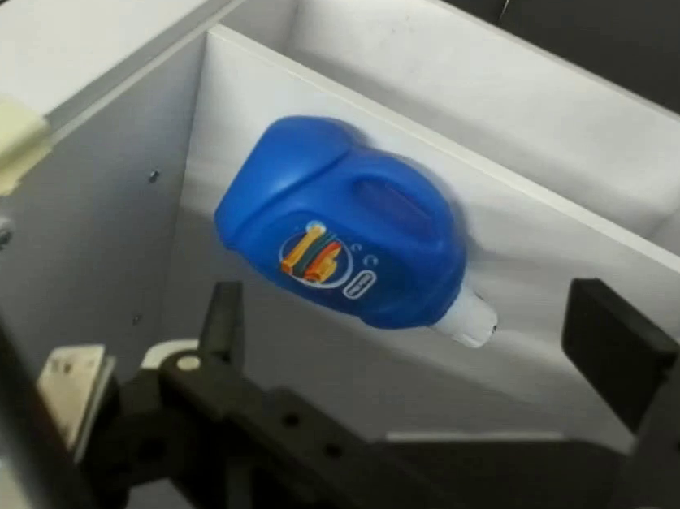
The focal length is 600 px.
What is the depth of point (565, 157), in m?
0.34
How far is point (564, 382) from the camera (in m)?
0.29
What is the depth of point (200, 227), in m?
0.34
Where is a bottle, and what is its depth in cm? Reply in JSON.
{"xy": [349, 226], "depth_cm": 22.8}
